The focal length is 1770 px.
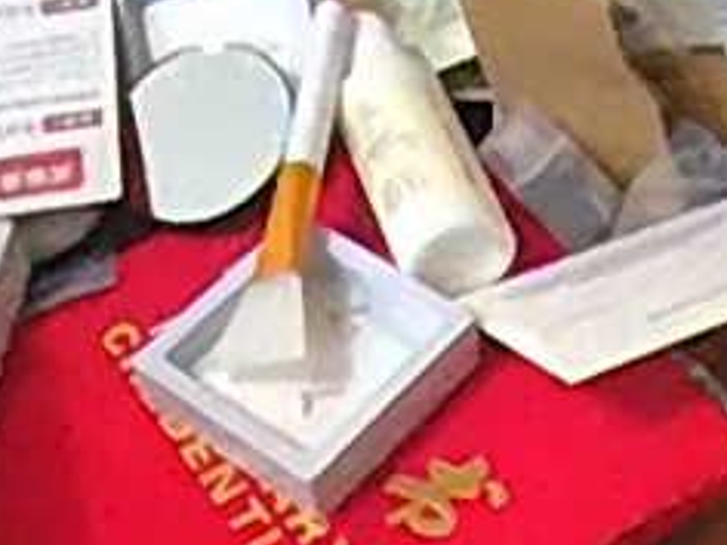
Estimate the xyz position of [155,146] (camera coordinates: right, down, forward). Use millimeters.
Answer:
(-64, -39, 559)

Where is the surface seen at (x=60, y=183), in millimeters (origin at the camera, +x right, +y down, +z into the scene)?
(-91, -27, 541)

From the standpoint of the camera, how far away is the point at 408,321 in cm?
49.5

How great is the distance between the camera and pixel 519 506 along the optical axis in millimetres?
470

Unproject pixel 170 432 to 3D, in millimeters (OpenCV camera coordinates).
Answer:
(-54, 45, 498)

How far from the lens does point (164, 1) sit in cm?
58.6

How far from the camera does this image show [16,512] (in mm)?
481

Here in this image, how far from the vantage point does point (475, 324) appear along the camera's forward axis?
0.488m

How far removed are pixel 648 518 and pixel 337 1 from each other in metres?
0.197

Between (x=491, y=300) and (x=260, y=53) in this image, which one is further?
(x=260, y=53)

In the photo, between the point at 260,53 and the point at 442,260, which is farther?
the point at 260,53

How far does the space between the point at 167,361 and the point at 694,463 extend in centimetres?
14.8

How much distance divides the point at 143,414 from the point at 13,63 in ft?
0.426

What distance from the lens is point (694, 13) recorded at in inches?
20.31

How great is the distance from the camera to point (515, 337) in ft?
1.581

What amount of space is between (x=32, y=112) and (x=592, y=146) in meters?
0.172

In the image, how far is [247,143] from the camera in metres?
0.552

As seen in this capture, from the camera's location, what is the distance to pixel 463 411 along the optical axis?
1.592 ft

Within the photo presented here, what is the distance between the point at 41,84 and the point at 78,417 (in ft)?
0.381

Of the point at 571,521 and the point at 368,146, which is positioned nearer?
the point at 571,521

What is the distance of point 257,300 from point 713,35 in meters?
0.154
